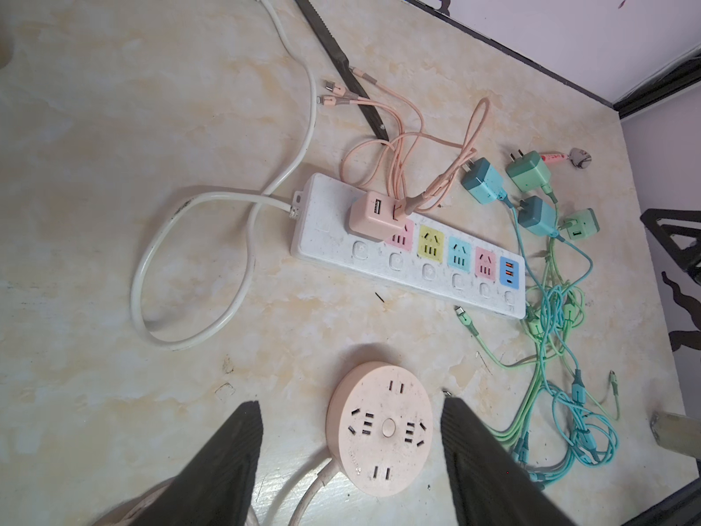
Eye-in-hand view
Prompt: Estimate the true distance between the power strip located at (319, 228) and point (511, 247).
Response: 31.0 cm

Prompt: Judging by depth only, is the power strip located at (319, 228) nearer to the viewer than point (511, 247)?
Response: yes

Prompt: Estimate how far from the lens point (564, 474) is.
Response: 39.7 cm

